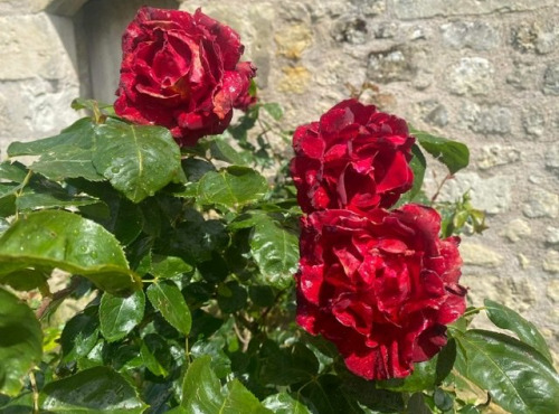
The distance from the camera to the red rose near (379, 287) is 56.9 cm.
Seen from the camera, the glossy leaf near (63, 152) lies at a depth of 64.3 cm.
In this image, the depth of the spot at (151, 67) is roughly 65.5 cm.
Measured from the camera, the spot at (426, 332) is 58.1 cm away.
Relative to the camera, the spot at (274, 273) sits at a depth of 63.6 cm.
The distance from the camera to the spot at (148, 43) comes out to 66.3 cm.
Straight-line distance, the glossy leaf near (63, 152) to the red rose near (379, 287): 24.9 cm.
